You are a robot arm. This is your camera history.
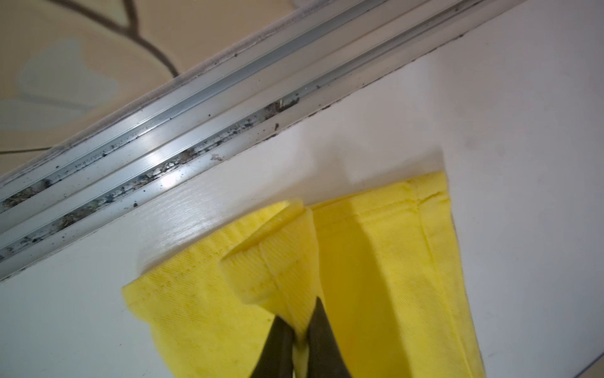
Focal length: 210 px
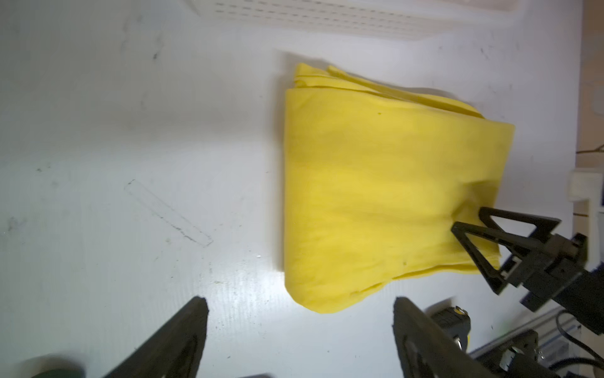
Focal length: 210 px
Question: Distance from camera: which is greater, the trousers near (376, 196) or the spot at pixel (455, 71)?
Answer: The spot at pixel (455, 71) is the more distant one.

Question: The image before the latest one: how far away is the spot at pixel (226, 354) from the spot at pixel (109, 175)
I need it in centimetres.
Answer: Approximately 15.6 centimetres.

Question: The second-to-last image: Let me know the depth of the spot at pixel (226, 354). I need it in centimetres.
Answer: Close to 15.3 centimetres.

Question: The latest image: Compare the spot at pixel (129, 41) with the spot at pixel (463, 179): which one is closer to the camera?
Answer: I'd say the spot at pixel (129, 41).

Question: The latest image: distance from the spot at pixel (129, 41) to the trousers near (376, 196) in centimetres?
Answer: Looks like 28.1 centimetres.

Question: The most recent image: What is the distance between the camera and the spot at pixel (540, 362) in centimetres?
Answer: 45.2 centimetres or so.

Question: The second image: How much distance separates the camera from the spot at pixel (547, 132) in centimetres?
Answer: Looks like 41.8 centimetres.

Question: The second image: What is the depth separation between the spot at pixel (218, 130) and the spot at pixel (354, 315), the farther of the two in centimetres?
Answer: The spot at pixel (354, 315) is farther by 6.9 centimetres.

